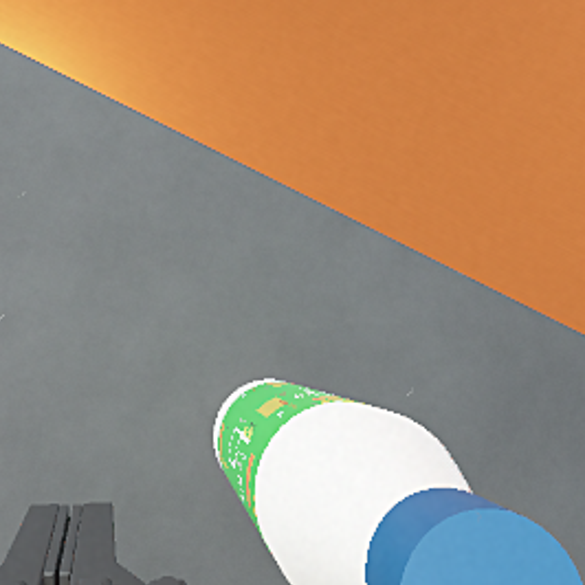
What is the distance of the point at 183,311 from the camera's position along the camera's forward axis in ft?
0.79

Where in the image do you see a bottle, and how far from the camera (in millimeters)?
(427,555), 94 millimeters

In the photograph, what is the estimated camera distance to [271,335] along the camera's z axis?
24.9 centimetres

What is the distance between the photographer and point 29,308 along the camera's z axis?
221 millimetres

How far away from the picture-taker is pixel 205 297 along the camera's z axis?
0.24 m

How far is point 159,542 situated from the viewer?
22.8cm

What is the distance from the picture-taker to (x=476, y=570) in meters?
0.10

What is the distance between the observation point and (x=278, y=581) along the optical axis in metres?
0.24
